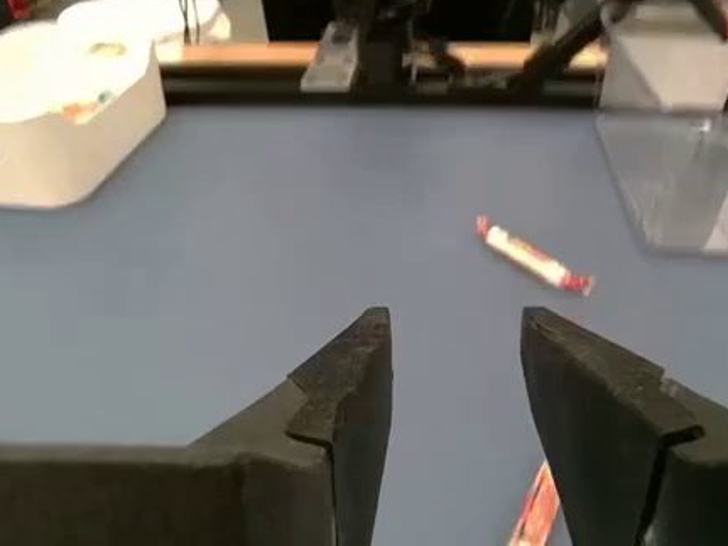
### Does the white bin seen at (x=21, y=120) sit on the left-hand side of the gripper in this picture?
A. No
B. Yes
B

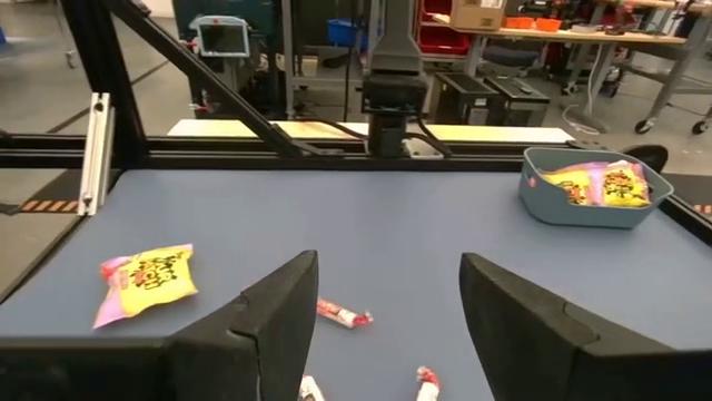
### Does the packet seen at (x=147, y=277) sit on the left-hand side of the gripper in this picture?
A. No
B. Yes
B

